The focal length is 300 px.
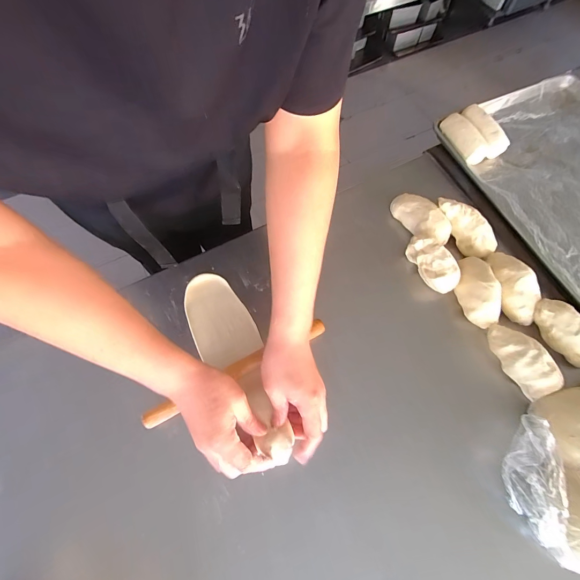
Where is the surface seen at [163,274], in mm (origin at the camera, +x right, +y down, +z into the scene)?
(-228, -28, 546)

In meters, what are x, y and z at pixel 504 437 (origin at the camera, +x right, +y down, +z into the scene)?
(0.326, 0.224, 0.461)

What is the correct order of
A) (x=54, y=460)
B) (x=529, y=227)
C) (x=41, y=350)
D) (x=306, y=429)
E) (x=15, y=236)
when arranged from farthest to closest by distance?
(x=529, y=227), (x=41, y=350), (x=54, y=460), (x=306, y=429), (x=15, y=236)

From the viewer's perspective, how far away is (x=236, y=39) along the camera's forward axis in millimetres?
209

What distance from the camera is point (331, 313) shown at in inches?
24.52

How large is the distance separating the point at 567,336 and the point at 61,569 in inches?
30.70

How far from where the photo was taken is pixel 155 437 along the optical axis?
0.46 metres

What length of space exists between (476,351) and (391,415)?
0.18 m

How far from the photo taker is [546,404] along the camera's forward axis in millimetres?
438

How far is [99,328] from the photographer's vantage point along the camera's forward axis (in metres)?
0.33

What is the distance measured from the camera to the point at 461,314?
533mm

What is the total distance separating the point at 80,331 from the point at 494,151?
78.5 cm

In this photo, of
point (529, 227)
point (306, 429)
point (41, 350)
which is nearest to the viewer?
point (306, 429)

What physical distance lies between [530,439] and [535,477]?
0.149ft

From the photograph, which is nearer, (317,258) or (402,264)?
(317,258)

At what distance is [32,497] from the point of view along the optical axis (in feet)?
1.37

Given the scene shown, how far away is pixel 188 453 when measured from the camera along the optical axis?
0.45 m

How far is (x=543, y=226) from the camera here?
1.945 ft

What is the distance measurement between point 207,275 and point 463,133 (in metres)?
0.60

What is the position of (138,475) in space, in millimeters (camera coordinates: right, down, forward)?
(-223, 272, 446)

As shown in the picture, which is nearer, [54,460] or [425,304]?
[54,460]

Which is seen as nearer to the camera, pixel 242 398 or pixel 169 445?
pixel 242 398

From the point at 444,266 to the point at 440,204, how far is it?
13.6 centimetres
